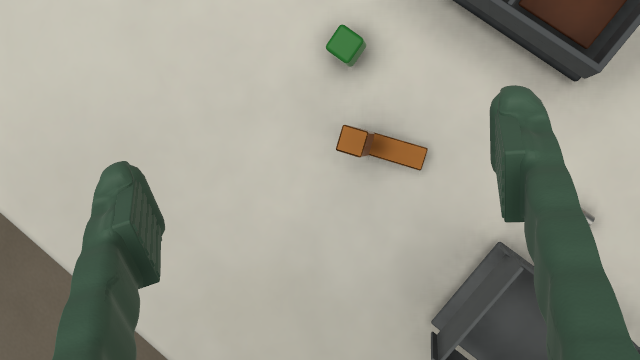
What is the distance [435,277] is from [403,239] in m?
0.046

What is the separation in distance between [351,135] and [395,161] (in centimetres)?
7.9

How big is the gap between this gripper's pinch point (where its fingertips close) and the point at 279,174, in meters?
0.295

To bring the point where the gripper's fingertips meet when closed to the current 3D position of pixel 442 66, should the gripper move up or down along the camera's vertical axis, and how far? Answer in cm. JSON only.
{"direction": "up", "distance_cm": 9.6}

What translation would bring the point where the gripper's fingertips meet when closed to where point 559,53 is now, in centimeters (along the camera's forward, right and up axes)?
(18.5, 18.4, 9.0)

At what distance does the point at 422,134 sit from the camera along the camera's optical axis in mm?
436

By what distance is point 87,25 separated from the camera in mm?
504

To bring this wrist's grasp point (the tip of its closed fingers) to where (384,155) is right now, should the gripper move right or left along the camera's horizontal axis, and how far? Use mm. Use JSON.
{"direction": "right", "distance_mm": 61}

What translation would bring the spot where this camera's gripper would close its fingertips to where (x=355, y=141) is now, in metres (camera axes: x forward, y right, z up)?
(0.198, 0.029, 0.024)

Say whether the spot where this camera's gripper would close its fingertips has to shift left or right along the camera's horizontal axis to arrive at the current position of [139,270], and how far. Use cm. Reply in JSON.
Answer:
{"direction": "left", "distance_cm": 5.6}

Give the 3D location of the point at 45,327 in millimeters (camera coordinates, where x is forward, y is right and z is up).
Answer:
(1449, -842, -453)

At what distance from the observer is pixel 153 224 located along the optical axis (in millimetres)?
169

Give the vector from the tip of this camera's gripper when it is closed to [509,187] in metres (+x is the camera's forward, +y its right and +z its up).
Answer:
(-0.039, 0.056, -0.009)

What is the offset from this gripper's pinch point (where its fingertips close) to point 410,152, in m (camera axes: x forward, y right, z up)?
(0.257, 0.084, 0.019)

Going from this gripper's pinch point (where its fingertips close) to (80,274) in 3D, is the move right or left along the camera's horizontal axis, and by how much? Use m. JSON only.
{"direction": "left", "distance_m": 0.062}

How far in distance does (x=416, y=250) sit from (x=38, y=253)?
137.8cm

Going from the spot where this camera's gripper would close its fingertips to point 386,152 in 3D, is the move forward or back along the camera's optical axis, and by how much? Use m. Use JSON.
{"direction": "forward", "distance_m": 0.261}

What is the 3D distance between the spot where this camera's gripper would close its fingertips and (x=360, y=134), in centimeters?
20.1

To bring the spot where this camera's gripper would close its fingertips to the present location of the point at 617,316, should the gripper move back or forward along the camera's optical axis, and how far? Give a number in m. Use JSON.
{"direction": "back", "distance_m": 0.095}

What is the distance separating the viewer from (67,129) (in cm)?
52.0
